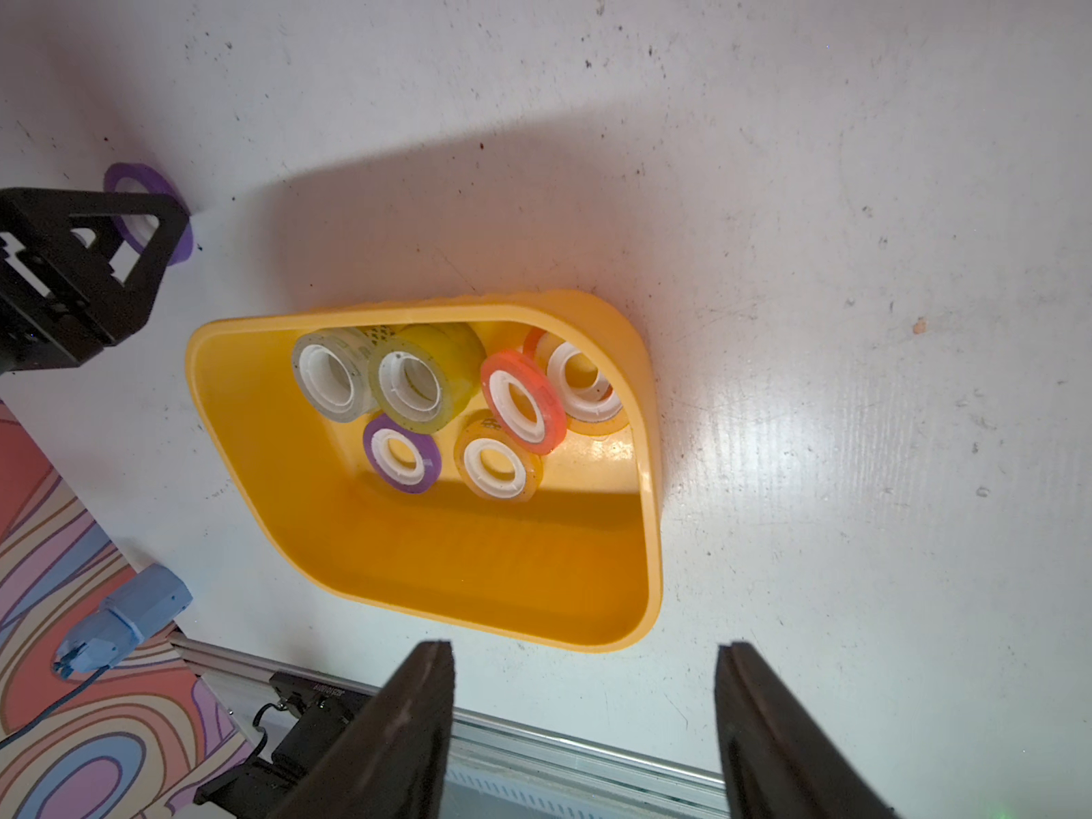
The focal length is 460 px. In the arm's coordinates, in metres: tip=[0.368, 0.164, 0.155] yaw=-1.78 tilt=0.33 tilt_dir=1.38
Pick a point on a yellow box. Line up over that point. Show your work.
Yellow box: at (455, 568)
Where the gripper would land: (699, 385)
Error right in the image ~ -0.130 m
Error up in the image ~ -0.119 m
Image right, in the arm's axes = (cos(yaw), sin(yaw)) = (cos(-1.78), sin(-1.78)) = (-0.208, -0.978)
Image up, in the arm's axes = (-sin(yaw), cos(yaw)) = (0.978, -0.208)
Move = error right * image right + error up * image up = -0.130 * (-0.208, -0.978) + (-0.119) * (0.978, -0.208) = (-0.089, 0.152) m
Goal = tip + move = (0.368, 0.164) + (-0.089, 0.152) = (0.279, 0.316) m
Distance to move = sqrt((-0.089)**2 + 0.152**2) = 0.176 m
Lined up before the move (within 0.02 m)? 0.176 >= 0.02, so no
